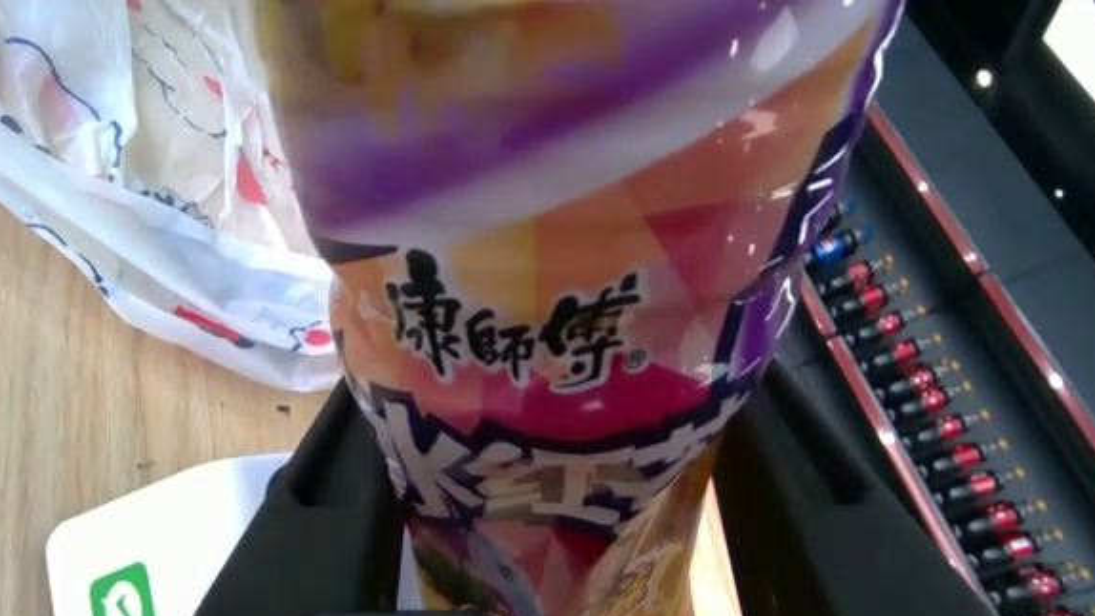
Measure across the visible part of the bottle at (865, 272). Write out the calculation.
Real span ≈ 21.1 cm
Edge pixels: (821, 296), (892, 259)
Span in the image = sqrt((892 - 821)^2 + (296 - 259)^2) = 80 px
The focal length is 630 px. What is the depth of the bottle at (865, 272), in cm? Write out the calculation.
Distance from the camera = focal length * real span / span in the image = 630 * 21.1 / 80 = 166.2 cm
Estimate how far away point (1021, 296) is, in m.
1.646
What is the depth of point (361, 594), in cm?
6.8
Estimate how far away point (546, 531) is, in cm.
8.3
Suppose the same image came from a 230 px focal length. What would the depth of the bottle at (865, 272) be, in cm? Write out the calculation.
Distance from the camera = focal length * real span / span in the image = 230 * 21.1 / 80 = 60.7 cm
